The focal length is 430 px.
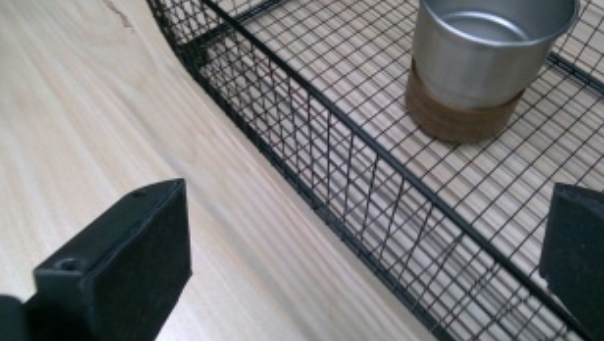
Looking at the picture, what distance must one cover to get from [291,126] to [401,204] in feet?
0.292

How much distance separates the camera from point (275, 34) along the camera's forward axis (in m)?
0.331

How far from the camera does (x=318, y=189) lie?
259 millimetres

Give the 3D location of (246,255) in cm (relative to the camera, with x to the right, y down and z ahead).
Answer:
(-3.1, 4.8, 24.2)

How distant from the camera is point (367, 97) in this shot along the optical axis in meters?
0.292

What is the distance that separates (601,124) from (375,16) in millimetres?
178

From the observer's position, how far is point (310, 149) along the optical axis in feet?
0.888

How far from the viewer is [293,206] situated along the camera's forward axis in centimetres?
25.6

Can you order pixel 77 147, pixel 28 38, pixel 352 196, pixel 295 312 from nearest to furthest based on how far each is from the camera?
pixel 295 312, pixel 352 196, pixel 77 147, pixel 28 38

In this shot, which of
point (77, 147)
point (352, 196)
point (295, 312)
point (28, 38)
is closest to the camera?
point (295, 312)

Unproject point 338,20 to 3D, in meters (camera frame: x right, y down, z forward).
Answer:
(0.029, -0.119, 0.335)

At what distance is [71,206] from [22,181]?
1.65 inches

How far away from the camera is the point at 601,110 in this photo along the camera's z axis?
273mm

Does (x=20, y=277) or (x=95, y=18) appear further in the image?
(x=95, y=18)

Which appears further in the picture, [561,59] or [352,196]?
[561,59]

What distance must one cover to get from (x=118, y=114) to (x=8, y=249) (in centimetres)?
10.6

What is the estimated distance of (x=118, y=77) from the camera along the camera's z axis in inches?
12.63

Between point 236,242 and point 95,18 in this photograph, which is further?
point 95,18

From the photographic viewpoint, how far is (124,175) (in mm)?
276

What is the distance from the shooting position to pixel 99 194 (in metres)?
0.270

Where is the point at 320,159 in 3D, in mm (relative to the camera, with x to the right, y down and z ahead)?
(12, -7, 269)

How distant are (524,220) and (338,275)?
0.366 feet

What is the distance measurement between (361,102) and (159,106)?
14.1 cm
